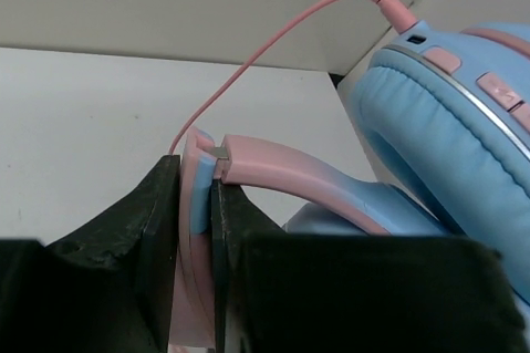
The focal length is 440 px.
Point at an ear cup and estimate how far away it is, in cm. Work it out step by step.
Pixel: (440, 145)
Edge pixels: (437, 212), (508, 139)
Apparent size = √((508 - 437)² + (212 - 139)²) = 102 px
Physical size ≈ 2.6 cm
Depth = focal length × physical size / apparent size = 440 × 2.6 / 102 = 11.2 cm
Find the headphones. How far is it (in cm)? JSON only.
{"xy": [460, 112], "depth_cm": 10.3}
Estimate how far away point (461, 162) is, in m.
0.102
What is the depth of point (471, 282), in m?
0.032
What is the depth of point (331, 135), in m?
0.988
